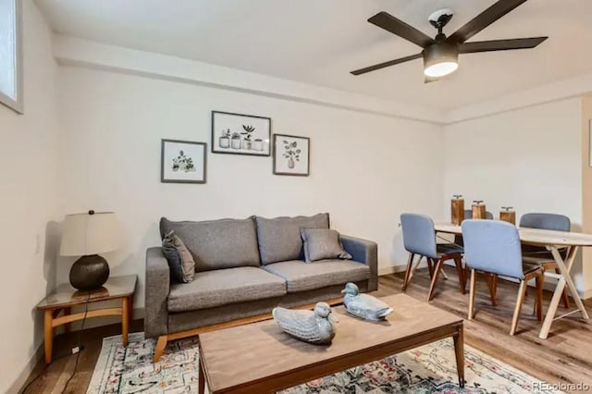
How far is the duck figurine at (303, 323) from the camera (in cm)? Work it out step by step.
Opposite edges: (274, 322), (334, 322)
Physical span ≈ 28.5 cm
Span in the image = 334 − 274 = 60 px
Focal length ≈ 300 px
Distance from the camera = focal length × physical span / span in the image = 300 × 28.5 / 60 = 142.5 cm
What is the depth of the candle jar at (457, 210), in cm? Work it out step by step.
Opposite edges: (457, 194), (457, 225)
Physical span ≈ 35.3 cm
Span in the image = 225 − 194 = 31 px
Distance from the camera = focal length × physical span / span in the image = 300 × 35.3 / 31 = 341.6 cm
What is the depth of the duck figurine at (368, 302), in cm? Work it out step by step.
Opposite edges: (341, 290), (384, 318)
Physical span ≈ 29.6 cm
Span in the image = √((384 − 341)² + (318 − 290)²) = 51 px
Distance from the camera = focal length × physical span / span in the image = 300 × 29.6 / 51 = 174.1 cm
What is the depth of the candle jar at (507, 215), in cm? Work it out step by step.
Opposite edges: (511, 206), (511, 223)
Physical span ≈ 17.3 cm
Span in the image = 223 − 206 = 17 px
Distance from the camera = focal length × physical span / span in the image = 300 × 17.3 / 17 = 305.3 cm
